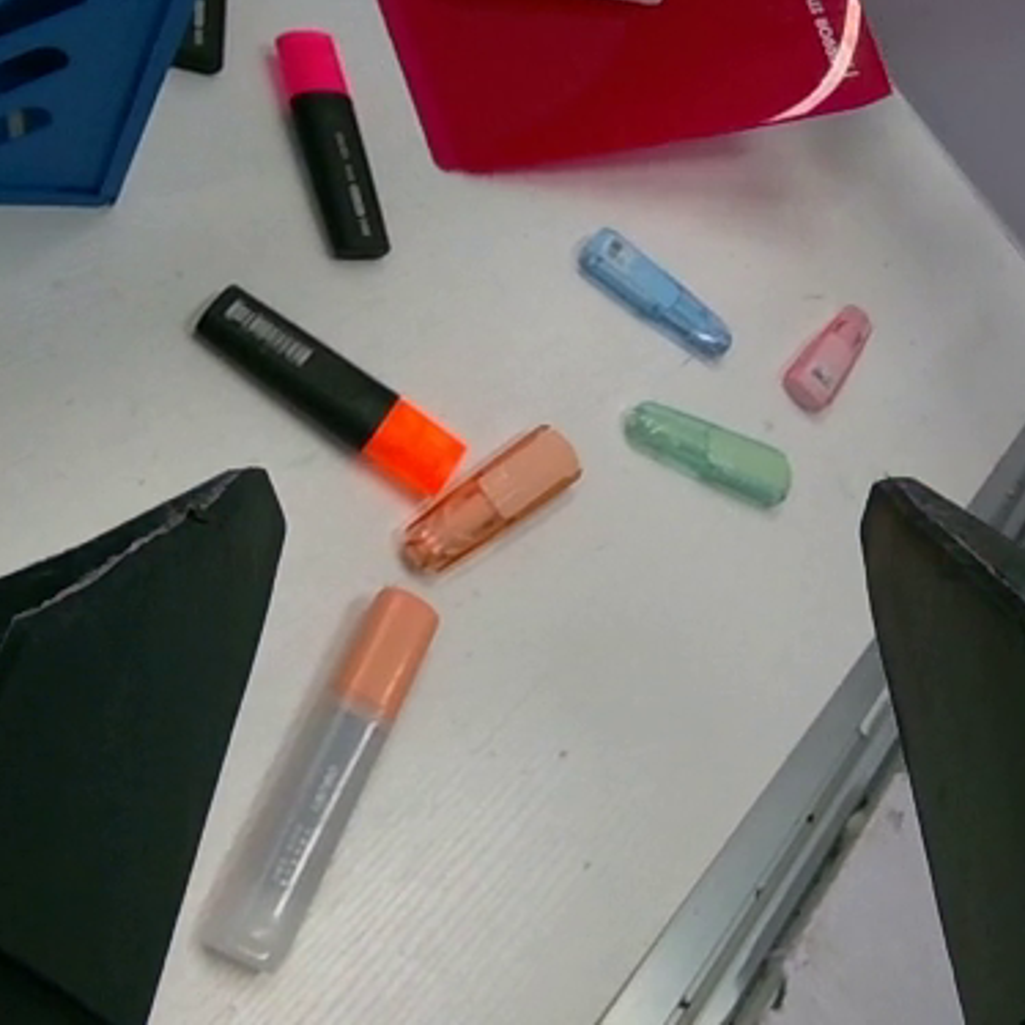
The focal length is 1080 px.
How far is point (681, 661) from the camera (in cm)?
43.5
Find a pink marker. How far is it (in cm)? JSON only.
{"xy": [818, 379], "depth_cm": 54.8}
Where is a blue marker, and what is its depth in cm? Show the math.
Location: (609, 258)
Edge pixels: (585, 242), (727, 348)
Size in the image = sqrt((727 - 585)**2 + (348 - 242)**2) = 177 px
Actual size ~ 8.7 cm
Depth = focal length * actual size / size in the image = 1080 * 8.7 / 177 = 53.1 cm
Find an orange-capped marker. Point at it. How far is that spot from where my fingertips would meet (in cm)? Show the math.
Where the fingertips would meet: pixel (565, 499), depth ~ 14.9 cm
Orange-capped marker: pixel (275, 875), depth ~ 30.9 cm
Ahead = object depth - fingertip depth = 30.9 - 14.9 = 16.0 cm
Right of the fingertips ~ -9.0 cm
Down from the fingertips ~ 12.7 cm
Total distance = sqrt(ahead**2 + right**2 + down**2) = sqrt(16.0**2 + (-9.0)**2 + 12.7**2) = 22.3 cm
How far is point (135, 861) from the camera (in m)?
0.107
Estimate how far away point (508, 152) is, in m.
0.511
